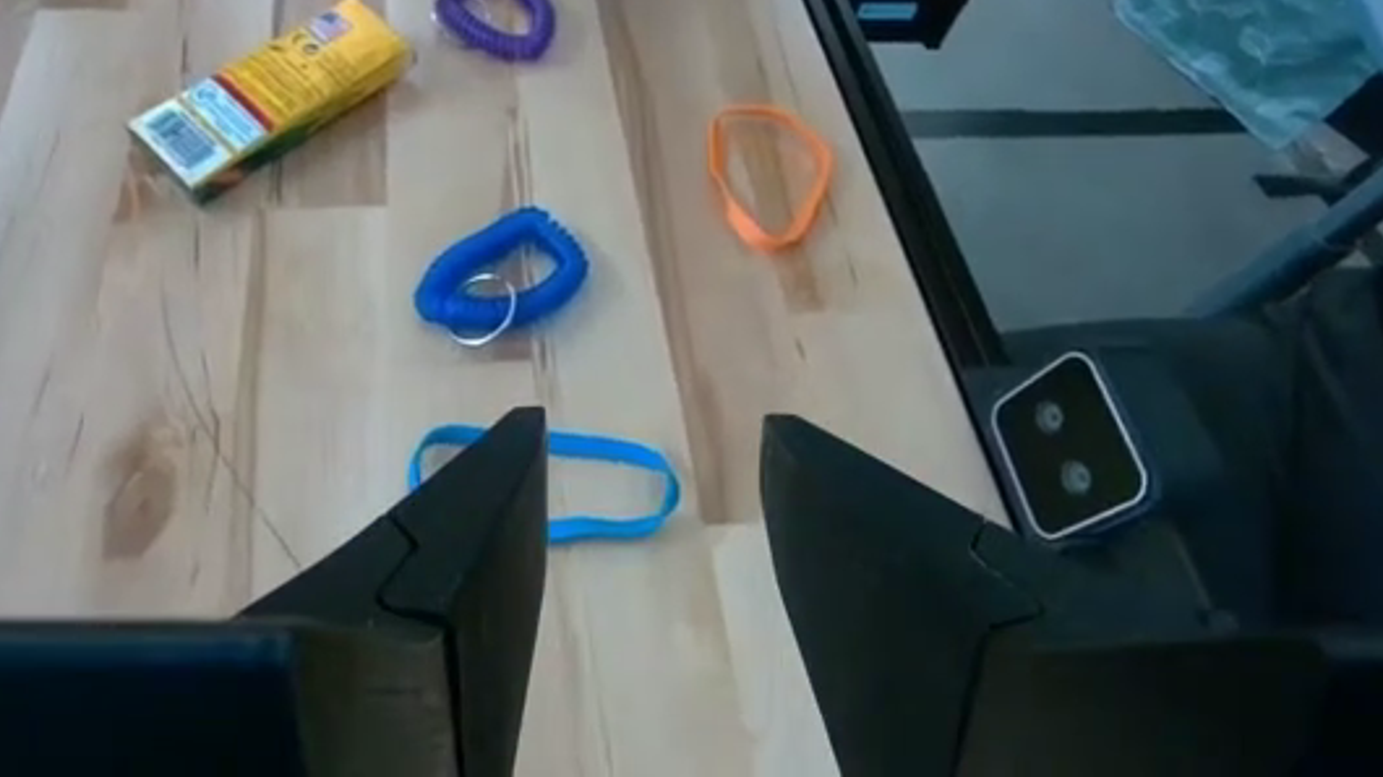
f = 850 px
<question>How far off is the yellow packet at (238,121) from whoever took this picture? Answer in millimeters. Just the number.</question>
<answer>286</answer>
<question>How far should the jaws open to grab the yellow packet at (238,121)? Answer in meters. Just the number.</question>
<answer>0.036</answer>
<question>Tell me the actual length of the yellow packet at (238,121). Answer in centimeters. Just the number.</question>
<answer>9.5</answer>
